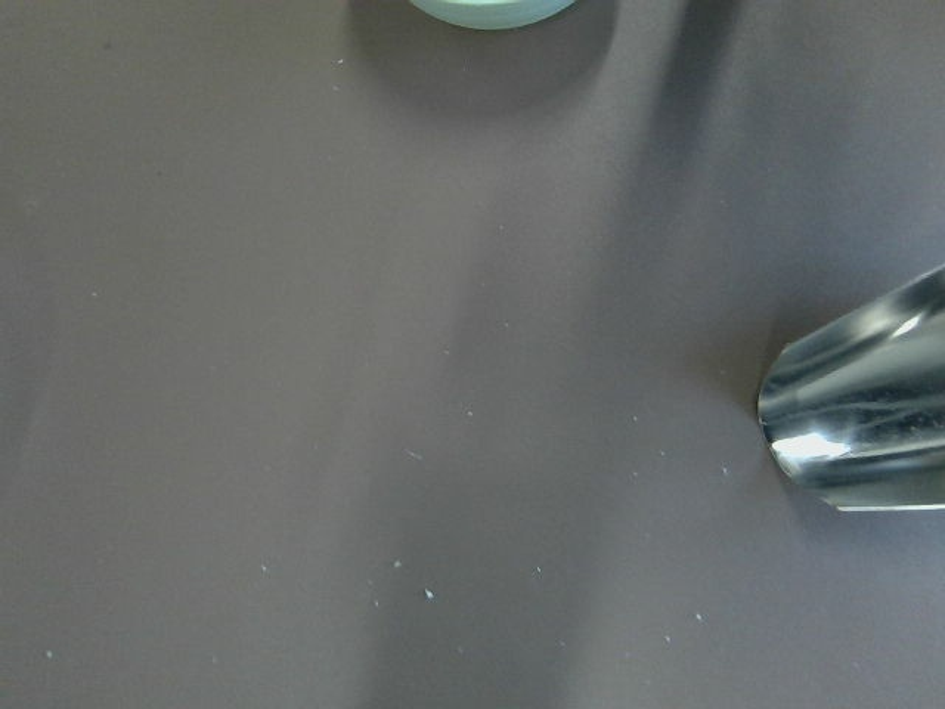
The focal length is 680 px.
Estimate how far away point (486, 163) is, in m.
0.331
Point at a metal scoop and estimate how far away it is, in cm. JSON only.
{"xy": [864, 415], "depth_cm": 27.7}
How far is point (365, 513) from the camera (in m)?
0.320
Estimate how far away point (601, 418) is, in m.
0.310
